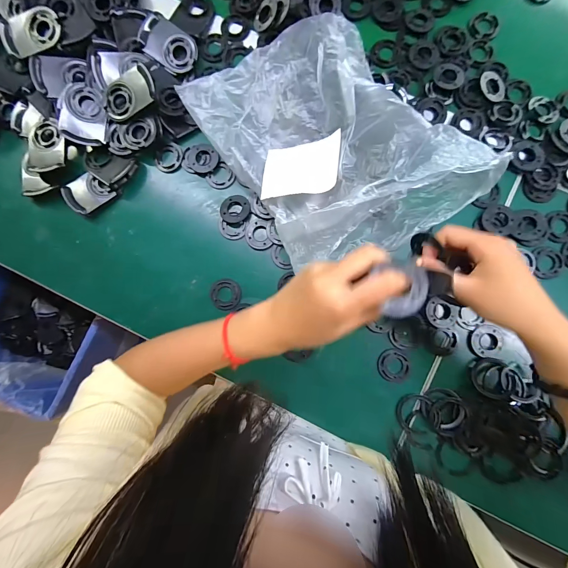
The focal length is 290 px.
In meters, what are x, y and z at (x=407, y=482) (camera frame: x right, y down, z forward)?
(0.102, 0.164, 0.246)

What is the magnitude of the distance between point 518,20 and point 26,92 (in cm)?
73.2

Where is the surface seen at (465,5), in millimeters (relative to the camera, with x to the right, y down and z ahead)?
(270, -417, 443)

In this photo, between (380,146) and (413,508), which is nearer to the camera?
(413,508)

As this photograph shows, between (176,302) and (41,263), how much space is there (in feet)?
0.720

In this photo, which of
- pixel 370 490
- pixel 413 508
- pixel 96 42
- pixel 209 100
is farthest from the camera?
pixel 96 42

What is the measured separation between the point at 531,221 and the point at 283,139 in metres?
0.358

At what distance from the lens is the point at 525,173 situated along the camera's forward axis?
0.418 m

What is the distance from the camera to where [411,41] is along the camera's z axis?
44.0 centimetres

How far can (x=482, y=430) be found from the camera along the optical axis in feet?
1.264

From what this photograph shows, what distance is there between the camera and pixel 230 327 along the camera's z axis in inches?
11.45

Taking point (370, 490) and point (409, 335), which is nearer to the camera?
point (370, 490)

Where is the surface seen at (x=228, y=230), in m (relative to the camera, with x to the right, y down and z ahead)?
(-0.081, -0.079, 0.429)

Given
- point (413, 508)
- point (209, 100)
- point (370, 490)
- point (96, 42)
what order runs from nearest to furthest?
point (413, 508)
point (370, 490)
point (209, 100)
point (96, 42)

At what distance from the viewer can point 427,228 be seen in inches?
13.66

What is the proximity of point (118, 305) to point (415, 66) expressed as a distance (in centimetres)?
56.4

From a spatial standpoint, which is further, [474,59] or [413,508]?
[474,59]

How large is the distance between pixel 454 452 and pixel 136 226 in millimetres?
549

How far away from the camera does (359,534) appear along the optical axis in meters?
0.243

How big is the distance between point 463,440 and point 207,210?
1.552ft

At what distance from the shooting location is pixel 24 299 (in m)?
0.844

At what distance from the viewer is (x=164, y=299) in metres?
0.430

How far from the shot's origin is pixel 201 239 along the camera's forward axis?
1.416 feet
